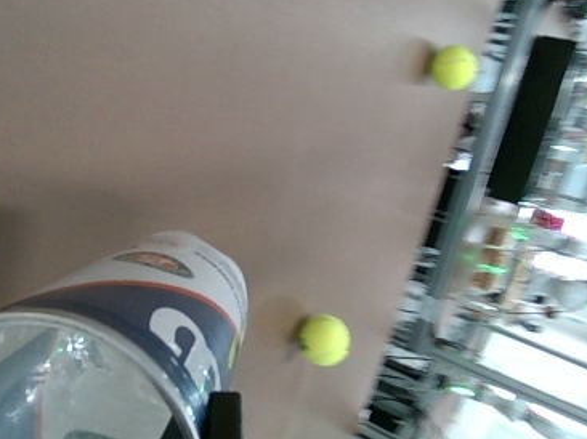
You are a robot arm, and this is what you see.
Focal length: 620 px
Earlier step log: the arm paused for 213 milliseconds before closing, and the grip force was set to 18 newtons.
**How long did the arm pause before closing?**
The arm paused for 213 milliseconds before closing.

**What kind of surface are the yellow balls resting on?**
They are on a plain, smooth, pinkish-beige surface that looks like a tabletop.

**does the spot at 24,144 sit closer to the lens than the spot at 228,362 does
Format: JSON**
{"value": false}

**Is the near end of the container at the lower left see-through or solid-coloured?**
The near end of the container is see-through.

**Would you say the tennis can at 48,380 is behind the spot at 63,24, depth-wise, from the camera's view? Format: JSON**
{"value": false}

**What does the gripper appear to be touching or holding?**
A black gripper finger is up against a clear cylindrical container with a printed label, which it appears to be holding.

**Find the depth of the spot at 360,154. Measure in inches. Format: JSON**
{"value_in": 32.4}

